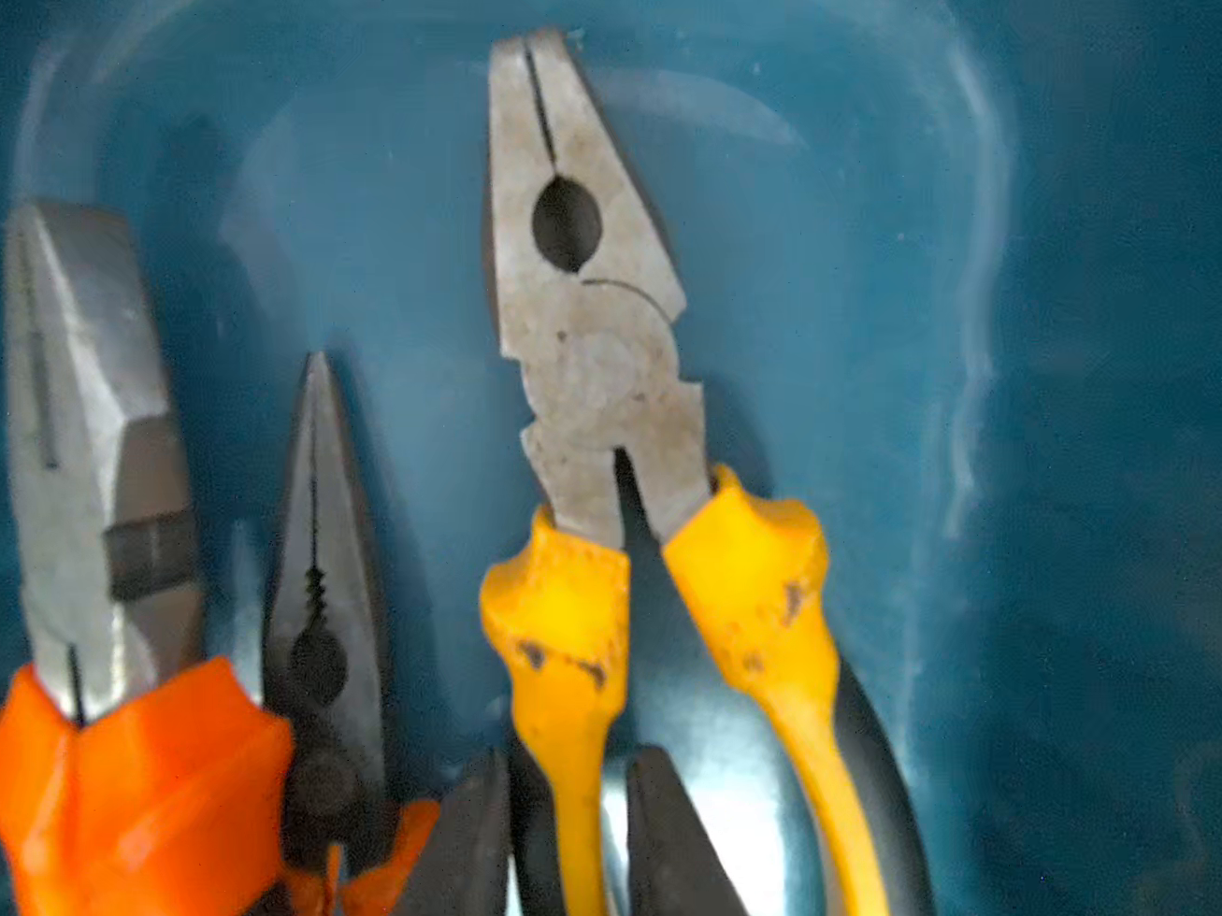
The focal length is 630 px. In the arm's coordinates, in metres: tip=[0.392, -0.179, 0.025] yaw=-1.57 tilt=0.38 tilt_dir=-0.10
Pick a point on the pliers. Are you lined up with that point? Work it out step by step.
Pliers: at (585, 292)
Where the gripper would land: (554, 783)
Error right in the image: about 0.004 m
Error up in the image: about 0.068 m
Image right, in the arm's axes = (cos(yaw), sin(yaw)) = (cos(-1.57), sin(-1.57)) = (0.001, -1.000)
Image up, in the arm's axes = (-sin(yaw), cos(yaw)) = (1.000, 0.001)
Move = error right * image right + error up * image up = 0.004 * (0.001, -1.000) + 0.068 * (1.000, 0.001) = (0.068, -0.004) m
New position = tip + move = (0.392, -0.179) + (0.068, -0.004) = (0.460, -0.183) m
Length of the move = sqrt(0.068^2 + (-0.004)^2) = 0.068 m
Lined up (within 0.02 m)? 0.068 >= 0.02, so no
